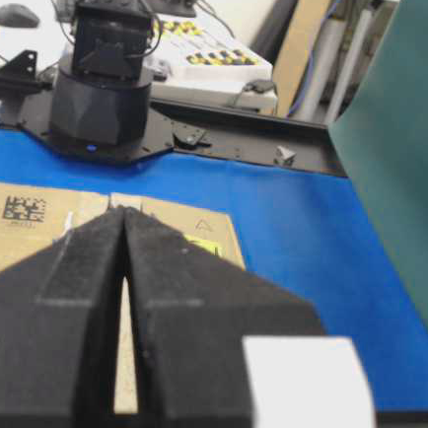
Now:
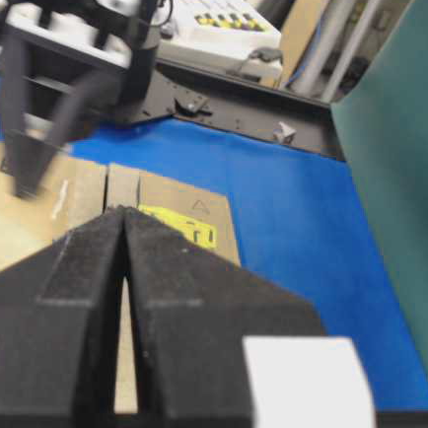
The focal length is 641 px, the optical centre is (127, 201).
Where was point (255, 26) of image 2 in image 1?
[246, 60]
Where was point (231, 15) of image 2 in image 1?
[221, 52]
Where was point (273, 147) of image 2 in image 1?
[274, 170]
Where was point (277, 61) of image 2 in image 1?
[271, 91]
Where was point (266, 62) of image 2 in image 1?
[260, 93]
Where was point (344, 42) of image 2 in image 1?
[338, 72]
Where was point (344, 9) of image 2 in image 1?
[334, 39]
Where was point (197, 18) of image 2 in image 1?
[189, 58]
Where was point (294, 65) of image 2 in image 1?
[291, 97]
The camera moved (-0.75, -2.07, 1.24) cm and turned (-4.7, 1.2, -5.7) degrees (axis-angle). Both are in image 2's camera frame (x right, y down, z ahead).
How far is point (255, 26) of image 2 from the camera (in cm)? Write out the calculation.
In image 1: (246, 60)
Lens distortion: small
Without the rotation = (246, 60) rotated by (4.7, -1.2, 5.7) degrees = (251, 17)
Parallax in y = 17 − 26 = -9 px, too small to triangulate
Estimated depth ≈ 129.1 cm
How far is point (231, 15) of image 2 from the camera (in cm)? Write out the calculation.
In image 1: (221, 52)
Lens distortion: small
Without the rotation = (221, 52) rotated by (4.7, -1.2, 5.7) degrees = (227, 6)
Parallax in y = 6 − 15 = -9 px, too small to triangulate
Estimated depth ≈ 130.4 cm
